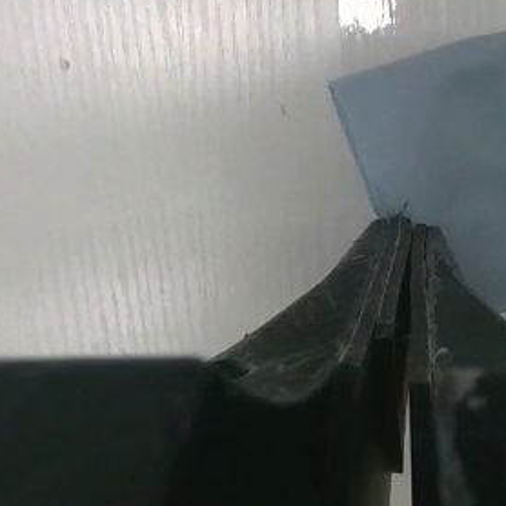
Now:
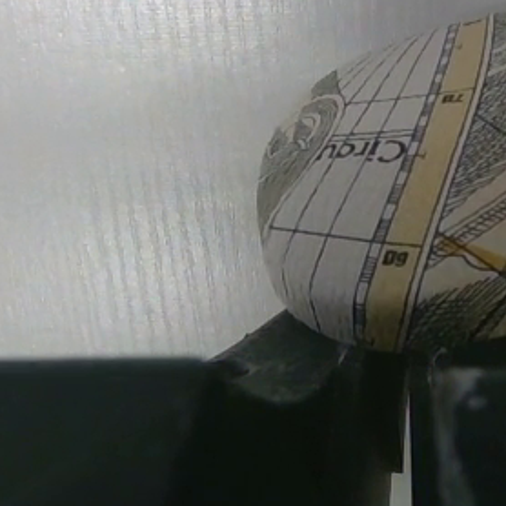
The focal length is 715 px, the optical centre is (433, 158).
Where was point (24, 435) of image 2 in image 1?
on the gripper
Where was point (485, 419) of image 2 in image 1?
on the gripper
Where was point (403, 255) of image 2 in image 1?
moved
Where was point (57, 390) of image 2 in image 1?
on the gripper
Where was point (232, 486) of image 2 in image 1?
on the gripper
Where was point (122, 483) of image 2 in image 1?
on the gripper
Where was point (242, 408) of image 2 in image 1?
on the gripper
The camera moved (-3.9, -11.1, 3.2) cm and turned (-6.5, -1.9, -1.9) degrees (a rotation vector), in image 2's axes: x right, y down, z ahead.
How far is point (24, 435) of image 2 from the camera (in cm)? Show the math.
In image 1: it moves with the camera, so can't triangulate
Depth by eye ≈ 3.1 cm
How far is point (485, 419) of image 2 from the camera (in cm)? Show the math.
In image 1: it moves with the camera, so can't triangulate
Depth by eye ≈ 3.2 cm
